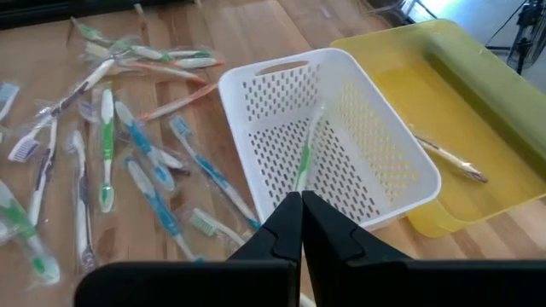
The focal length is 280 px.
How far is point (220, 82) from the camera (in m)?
0.274
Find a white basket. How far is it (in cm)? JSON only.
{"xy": [374, 175], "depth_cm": 30.4}
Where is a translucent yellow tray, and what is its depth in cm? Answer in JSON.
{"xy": [469, 105], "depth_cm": 37.2}
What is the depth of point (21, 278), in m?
0.251
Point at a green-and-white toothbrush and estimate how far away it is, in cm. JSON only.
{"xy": [107, 107], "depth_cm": 35.1}
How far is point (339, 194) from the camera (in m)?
0.298
